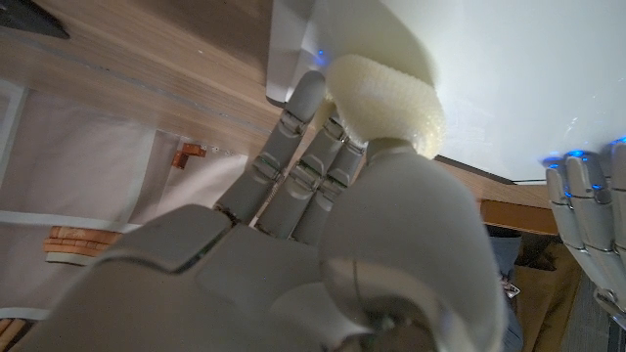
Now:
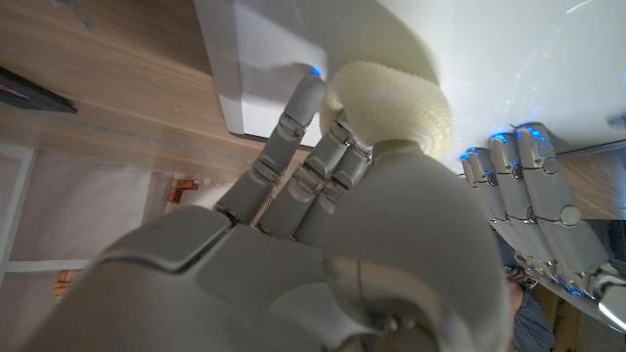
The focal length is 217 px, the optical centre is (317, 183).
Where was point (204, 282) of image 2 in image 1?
on the gripper
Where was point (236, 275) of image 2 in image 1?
on the gripper
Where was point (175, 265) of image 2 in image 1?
on the gripper
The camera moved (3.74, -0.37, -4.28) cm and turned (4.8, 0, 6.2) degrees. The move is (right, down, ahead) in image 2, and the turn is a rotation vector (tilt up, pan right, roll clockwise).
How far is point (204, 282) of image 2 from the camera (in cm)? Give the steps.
Match in image 1: it moves with the camera, so can't triangulate
Estimated depth ≈ 5.5 cm
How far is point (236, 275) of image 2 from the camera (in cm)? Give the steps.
Match in image 1: it moves with the camera, so can't triangulate
Estimated depth ≈ 5.8 cm
